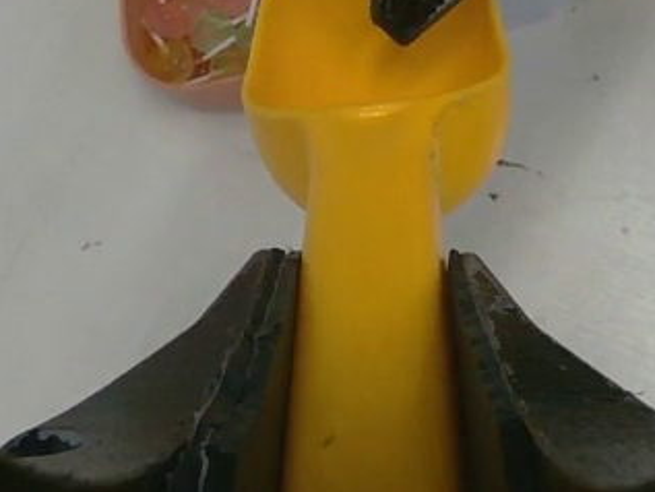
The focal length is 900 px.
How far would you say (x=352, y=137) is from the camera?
0.16 metres

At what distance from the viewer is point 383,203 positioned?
144 mm

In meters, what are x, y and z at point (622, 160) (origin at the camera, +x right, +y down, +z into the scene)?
(0.134, -0.039, 0.396)

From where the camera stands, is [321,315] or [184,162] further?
[184,162]

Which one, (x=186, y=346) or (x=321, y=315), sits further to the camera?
(x=321, y=315)

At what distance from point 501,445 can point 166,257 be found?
39.0cm

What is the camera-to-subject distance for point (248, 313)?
0.11 metres

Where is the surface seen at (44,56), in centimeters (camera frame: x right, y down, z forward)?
(-15.4, -10.4, 49.5)

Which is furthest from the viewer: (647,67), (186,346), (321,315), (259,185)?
(259,185)

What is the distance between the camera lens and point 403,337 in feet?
0.41

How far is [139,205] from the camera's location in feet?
1.52

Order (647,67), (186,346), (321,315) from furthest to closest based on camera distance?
(647,67)
(321,315)
(186,346)

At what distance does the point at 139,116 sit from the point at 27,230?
0.08m

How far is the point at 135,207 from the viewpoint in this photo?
46.4 centimetres

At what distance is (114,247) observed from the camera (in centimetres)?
46.5

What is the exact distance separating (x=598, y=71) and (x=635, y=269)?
9.3 cm

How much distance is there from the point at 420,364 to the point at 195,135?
0.35 metres

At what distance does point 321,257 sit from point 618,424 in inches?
2.56

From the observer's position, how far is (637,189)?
1.286ft

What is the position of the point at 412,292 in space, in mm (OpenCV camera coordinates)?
(12, 6, 130)

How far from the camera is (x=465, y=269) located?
0.13 metres

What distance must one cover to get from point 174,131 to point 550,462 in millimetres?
416

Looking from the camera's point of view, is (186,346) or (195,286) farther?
(195,286)
